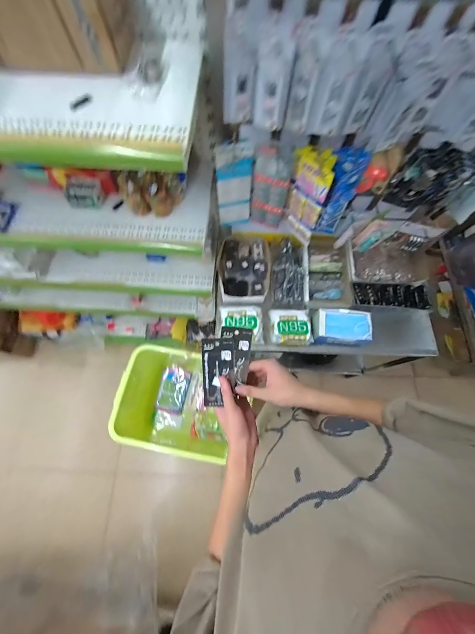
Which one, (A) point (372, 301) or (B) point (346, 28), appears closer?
(B) point (346, 28)

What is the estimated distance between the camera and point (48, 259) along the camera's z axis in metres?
0.96

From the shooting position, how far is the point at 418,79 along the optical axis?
418 millimetres

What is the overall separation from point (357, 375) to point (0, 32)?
1782mm

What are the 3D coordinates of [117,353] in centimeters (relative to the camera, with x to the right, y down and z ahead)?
(-81.7, 24.5, 168.0)

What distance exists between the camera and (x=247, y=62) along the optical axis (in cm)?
43.0

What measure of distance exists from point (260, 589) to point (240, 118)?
2.410 ft

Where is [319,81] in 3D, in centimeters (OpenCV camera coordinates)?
(14.8, -42.6, 44.8)

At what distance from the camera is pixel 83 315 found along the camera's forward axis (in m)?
1.57

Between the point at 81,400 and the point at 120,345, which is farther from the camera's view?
the point at 81,400

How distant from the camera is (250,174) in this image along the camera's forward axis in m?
0.72

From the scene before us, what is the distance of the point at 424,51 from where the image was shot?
15.75 inches

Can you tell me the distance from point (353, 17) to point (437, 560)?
2.453ft

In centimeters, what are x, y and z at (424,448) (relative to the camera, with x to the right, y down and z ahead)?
(20.6, 14.4, 27.3)

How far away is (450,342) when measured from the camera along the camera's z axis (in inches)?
69.20

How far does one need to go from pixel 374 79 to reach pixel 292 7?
18.3 cm

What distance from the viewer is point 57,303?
1370 millimetres

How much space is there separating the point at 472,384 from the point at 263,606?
6.680 feet

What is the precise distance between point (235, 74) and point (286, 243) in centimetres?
62.1

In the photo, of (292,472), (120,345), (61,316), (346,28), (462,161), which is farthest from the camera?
(120,345)

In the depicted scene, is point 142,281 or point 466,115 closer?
point 466,115

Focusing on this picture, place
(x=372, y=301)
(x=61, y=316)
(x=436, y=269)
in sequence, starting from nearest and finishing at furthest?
(x=372, y=301), (x=61, y=316), (x=436, y=269)

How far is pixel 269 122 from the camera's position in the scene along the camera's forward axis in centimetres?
50.1
